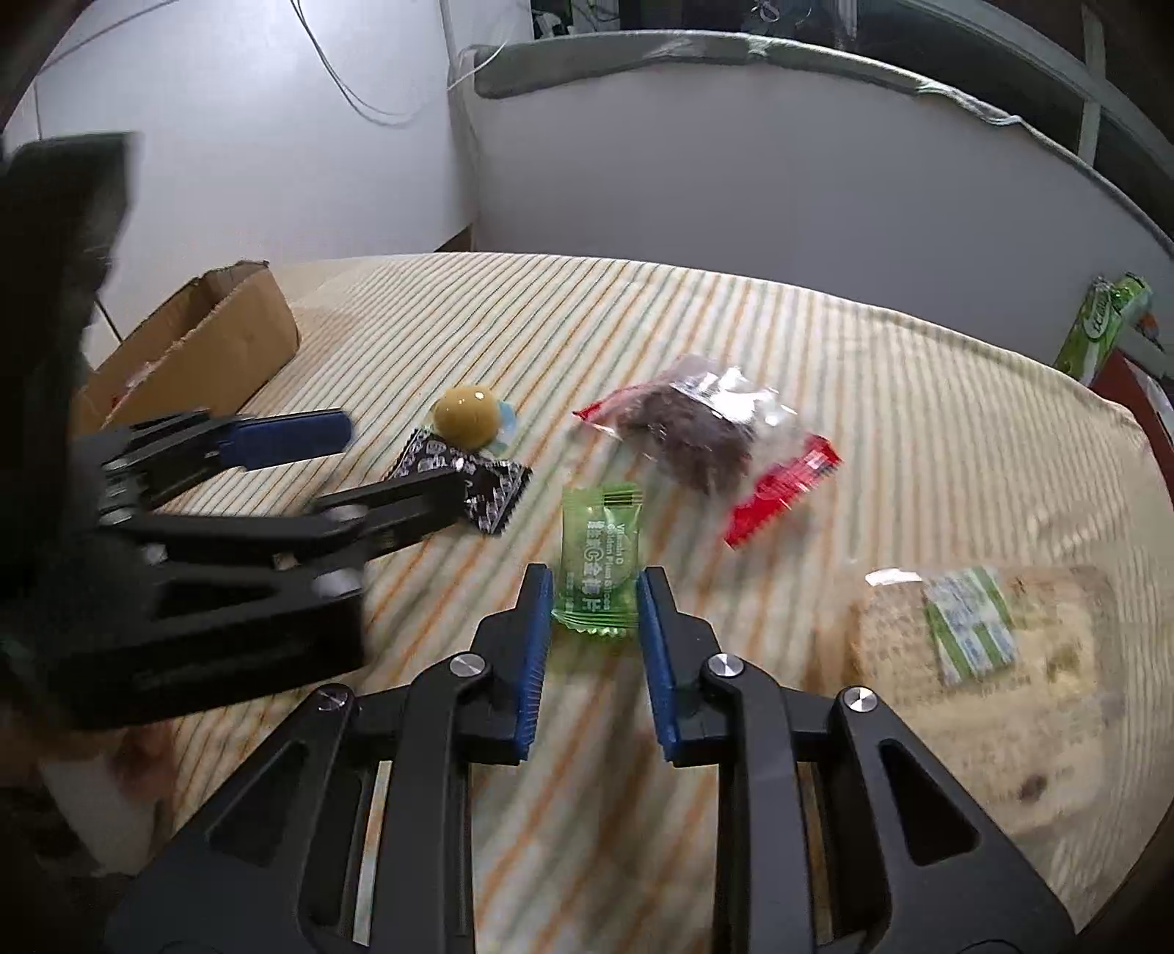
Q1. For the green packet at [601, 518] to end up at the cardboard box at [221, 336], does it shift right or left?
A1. left

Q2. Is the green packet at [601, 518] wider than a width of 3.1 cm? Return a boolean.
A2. false

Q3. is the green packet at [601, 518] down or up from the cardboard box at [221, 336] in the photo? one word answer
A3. down

